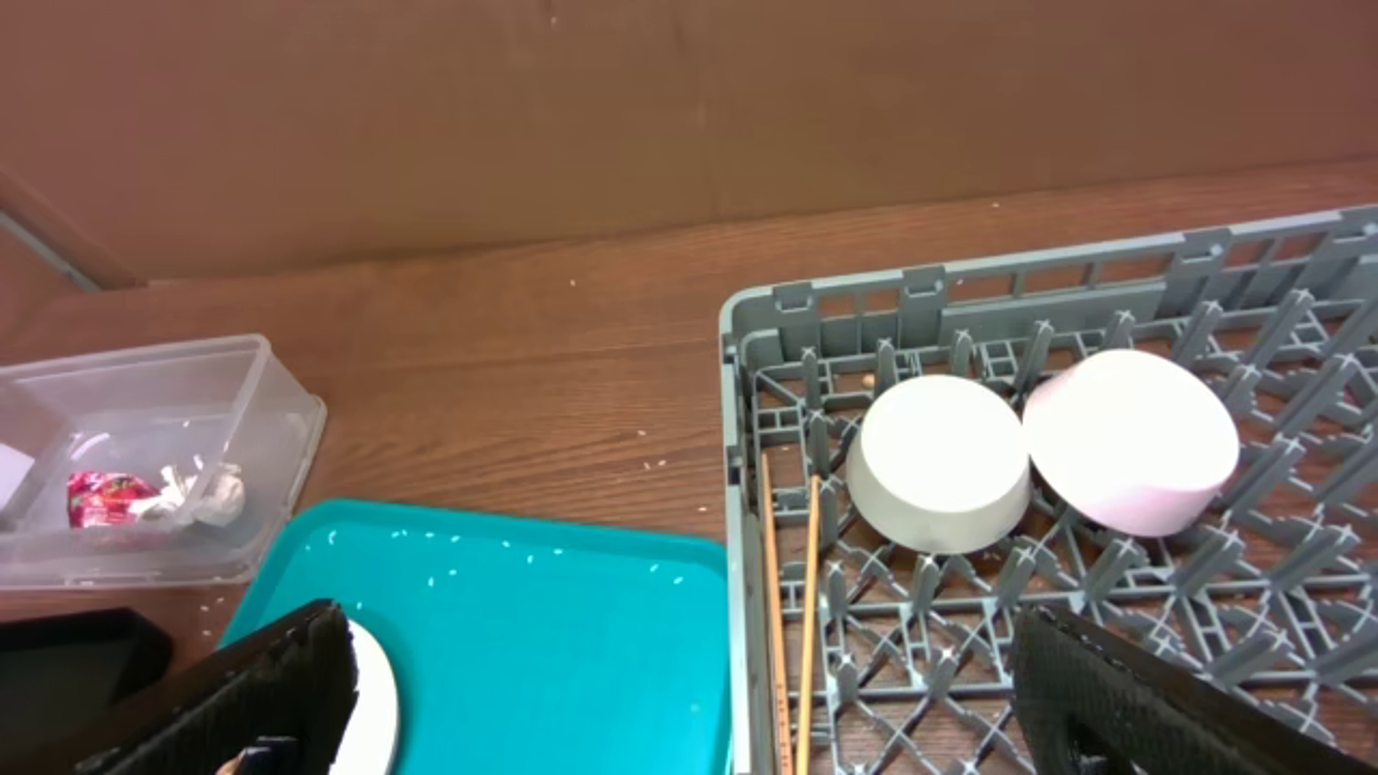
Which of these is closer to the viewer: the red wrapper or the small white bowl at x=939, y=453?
the small white bowl

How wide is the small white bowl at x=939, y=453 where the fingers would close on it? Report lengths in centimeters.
approximately 10.8 centimeters

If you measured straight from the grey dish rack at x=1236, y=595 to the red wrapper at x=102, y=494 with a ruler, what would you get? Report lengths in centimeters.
approximately 90.1 centimeters

